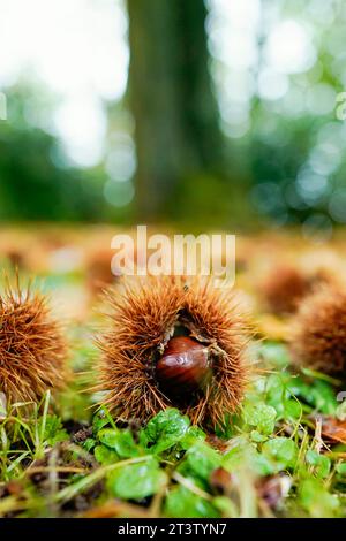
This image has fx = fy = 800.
| the spiky chestnut burr at x=173, y=349 distance to camera (centimetres) | 32.4 |
| camera depth of the brown chestnut nut at x=183, y=367 (centimetres) | 31.8 |
| range the brown chestnut nut at x=183, y=367 to the spiky chestnut burr at x=173, y=349 (centimetres) | 1.0 |
| the spot at pixel x=110, y=373 distance from viewpoint (centimetres) | 33.0 |
| camera depth of the spot at pixel x=45, y=382 (centimetres) | 34.5 |
